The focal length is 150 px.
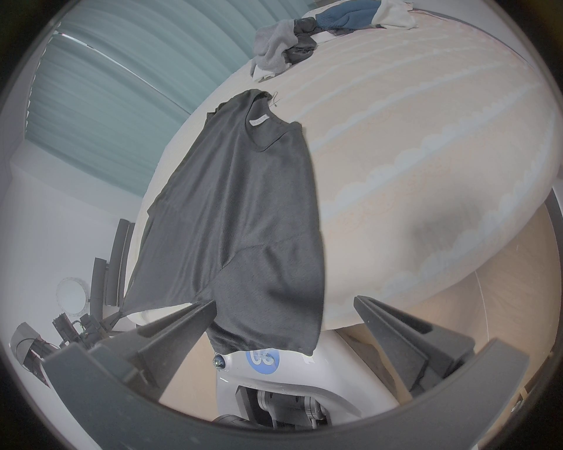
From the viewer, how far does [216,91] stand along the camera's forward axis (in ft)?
2.496

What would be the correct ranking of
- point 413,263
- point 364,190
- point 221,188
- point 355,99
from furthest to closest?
point 221,188 → point 355,99 → point 364,190 → point 413,263

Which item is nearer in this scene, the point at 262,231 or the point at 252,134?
the point at 262,231

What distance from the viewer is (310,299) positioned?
0.107m

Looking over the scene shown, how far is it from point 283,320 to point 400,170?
0.507ft

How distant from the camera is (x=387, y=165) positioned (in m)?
0.102

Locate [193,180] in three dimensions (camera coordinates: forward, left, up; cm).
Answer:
(28.5, 18.5, 9.4)

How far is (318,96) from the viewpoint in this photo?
6.88 inches

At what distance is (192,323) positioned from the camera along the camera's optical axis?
63 millimetres

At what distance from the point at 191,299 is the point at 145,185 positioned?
2586 millimetres

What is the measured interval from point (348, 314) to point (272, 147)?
0.640 feet

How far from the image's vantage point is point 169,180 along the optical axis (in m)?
0.415

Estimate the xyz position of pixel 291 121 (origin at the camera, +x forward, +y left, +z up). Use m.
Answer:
(0.185, -0.015, 0.144)

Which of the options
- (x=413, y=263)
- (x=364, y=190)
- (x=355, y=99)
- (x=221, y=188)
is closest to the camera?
(x=413, y=263)

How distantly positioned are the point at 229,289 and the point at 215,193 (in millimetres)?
140

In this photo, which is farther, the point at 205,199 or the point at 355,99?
the point at 205,199

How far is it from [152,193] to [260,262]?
833mm

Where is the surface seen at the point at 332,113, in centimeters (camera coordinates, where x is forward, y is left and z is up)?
(15.1, -6.2, 13.5)

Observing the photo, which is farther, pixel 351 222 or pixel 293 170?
pixel 293 170

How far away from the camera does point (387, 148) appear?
4.14 inches

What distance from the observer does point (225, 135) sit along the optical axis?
0.905 feet

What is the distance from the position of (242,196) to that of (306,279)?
0.399ft

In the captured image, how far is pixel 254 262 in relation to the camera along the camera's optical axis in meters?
0.135
